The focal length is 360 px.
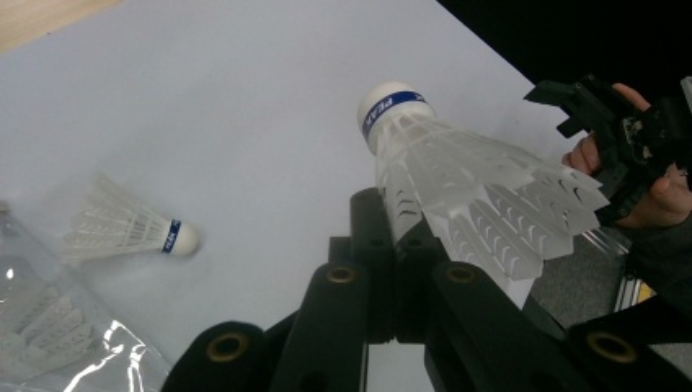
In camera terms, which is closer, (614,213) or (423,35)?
(614,213)

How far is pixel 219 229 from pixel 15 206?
0.141 m

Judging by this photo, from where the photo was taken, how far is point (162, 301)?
26.3cm

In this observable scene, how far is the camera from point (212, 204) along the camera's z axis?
0.982 feet

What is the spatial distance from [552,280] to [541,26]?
102.8cm

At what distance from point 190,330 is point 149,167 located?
0.448ft

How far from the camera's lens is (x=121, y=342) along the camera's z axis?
24.5 cm

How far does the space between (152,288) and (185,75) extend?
19.5 centimetres

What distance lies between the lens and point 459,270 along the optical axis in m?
0.073

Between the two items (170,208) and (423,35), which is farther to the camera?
(423,35)

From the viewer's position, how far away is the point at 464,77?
456mm

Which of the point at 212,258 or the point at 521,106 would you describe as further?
the point at 521,106

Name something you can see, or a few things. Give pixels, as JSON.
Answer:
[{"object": "white shuttlecock", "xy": [456, 185]}]

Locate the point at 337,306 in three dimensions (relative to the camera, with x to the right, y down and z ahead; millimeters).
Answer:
(-2, 19, 63)

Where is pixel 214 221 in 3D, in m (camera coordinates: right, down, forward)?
(-0.110, 0.021, 0.295)

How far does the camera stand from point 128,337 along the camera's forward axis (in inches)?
9.74

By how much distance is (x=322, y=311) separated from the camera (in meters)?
0.061

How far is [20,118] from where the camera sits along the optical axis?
274 mm
